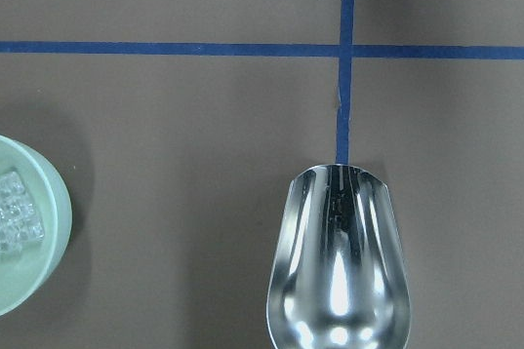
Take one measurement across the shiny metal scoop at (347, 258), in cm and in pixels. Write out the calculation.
True size: about 9.3 cm
Endpoints: (274, 258), (402, 258)
Apparent size = 402 - 274 = 128 px
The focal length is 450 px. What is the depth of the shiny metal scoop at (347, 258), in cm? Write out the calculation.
Depth = focal length * true size / apparent size = 450 * 9.3 / 128 = 32.7 cm
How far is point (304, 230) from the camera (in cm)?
33.1
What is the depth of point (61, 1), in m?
0.388
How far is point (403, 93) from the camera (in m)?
0.351
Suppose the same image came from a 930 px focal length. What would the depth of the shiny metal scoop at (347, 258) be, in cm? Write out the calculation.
Depth = focal length * true size / apparent size = 930 * 9.3 / 128 = 67.6 cm
